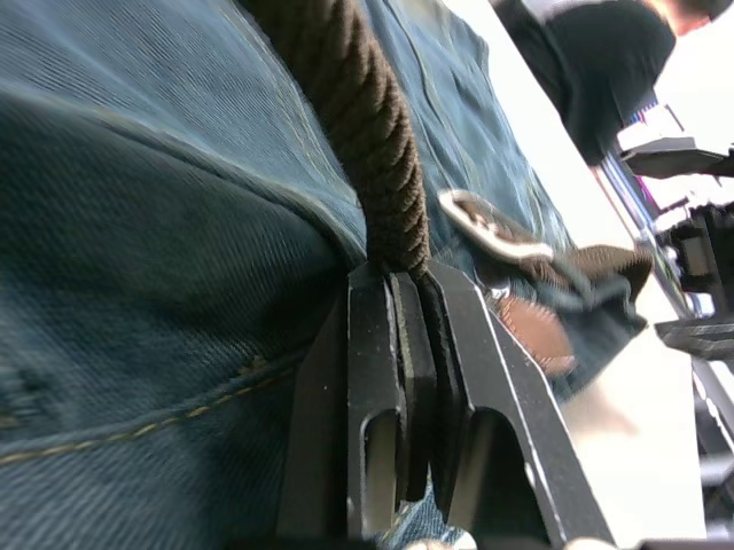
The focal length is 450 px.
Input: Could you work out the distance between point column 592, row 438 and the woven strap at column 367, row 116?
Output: approx. 18.7 cm
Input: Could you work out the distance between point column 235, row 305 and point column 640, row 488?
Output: approx. 21.5 cm
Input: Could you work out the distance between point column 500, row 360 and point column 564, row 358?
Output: approx. 11.7 cm
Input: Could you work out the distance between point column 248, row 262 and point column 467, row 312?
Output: approx. 4.0 cm
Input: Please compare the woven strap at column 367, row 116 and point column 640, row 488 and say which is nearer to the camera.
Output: the woven strap at column 367, row 116
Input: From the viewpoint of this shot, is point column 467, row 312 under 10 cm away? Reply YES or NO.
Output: YES
